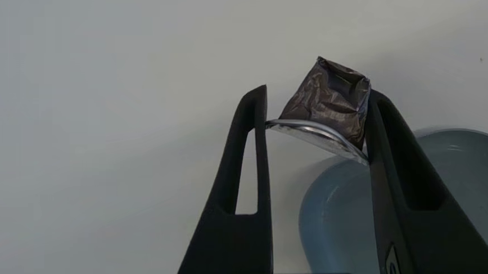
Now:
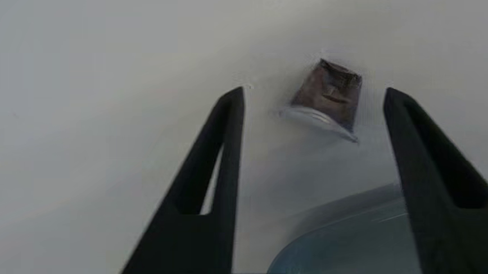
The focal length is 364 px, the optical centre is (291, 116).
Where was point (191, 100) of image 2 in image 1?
[257, 64]
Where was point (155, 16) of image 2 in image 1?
out of view
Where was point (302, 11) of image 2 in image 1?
[347, 0]
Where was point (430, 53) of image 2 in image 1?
[440, 34]
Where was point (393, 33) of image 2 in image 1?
[413, 19]
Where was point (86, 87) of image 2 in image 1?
[177, 51]
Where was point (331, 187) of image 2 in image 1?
hidden
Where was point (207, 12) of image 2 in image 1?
out of view
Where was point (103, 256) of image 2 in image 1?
[170, 189]
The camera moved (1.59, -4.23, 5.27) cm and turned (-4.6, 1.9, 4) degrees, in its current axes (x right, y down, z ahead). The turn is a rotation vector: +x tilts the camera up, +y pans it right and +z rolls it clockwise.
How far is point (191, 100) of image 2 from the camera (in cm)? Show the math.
Match in image 1: (257, 64)
Lens distortion: small
With the camera's turn undone = (257, 64) rotated by (4.6, -1.9, -4) degrees = (240, 37)
Shift in y = 37 − 100 = -63 px
Pixels from centre = 37 − 116 = -79 px
Depth = (focal length × move down − pixels from centre × move ahead) / shift = (364 × (-4.23) − (-79) × 5.27) / (-63) = (-1539.72 − (-416.33)) / (-63) = -1123.39 / (-63) = 17.8 cm
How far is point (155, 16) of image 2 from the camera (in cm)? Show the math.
Match in image 1: out of view, so can't triangulate
Depth by eye ≈ 16.7 cm
